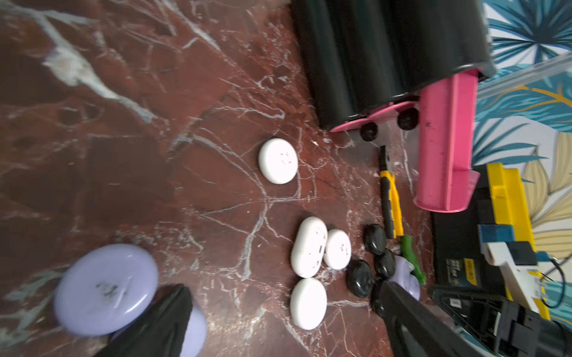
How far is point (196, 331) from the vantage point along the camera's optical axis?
0.153 m

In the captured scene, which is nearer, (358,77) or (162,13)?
(162,13)

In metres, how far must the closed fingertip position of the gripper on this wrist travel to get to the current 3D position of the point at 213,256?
0.111

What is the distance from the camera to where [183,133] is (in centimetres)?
18.0

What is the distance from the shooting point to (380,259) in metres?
0.344

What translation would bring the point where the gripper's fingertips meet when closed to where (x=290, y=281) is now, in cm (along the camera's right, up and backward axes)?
(0.6, -6.3, -13.7)

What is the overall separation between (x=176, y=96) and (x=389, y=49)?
0.222m

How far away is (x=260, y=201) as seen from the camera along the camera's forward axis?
222mm

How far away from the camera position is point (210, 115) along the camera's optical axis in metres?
0.199

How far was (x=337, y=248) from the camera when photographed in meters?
0.262

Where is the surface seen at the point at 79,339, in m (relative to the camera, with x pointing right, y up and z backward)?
(-0.130, -0.096, -0.126)

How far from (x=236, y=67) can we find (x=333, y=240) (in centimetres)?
23.0

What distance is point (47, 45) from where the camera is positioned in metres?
0.133

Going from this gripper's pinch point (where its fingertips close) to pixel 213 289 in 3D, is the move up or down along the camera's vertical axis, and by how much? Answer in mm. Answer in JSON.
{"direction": "down", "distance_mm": 43}

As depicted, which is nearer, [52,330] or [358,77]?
[52,330]

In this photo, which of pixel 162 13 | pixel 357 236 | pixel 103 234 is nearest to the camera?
pixel 103 234

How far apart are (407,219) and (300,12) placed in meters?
0.451

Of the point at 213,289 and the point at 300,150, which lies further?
the point at 300,150

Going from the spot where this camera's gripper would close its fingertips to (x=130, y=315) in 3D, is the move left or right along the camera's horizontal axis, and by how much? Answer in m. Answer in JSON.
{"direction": "left", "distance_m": 0.099}

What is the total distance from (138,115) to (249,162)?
10.3 cm

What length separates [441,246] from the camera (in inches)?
21.33

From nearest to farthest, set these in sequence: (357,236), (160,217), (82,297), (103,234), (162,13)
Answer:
(82,297) → (103,234) → (160,217) → (162,13) → (357,236)

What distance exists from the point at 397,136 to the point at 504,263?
304mm

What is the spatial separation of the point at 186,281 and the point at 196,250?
2.3cm

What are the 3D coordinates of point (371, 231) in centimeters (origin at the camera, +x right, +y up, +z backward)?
(14.3, -8.4, -33.6)

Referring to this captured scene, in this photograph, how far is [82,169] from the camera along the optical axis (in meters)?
0.136

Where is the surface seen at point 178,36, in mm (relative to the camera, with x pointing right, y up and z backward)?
(-102, 125, -189)
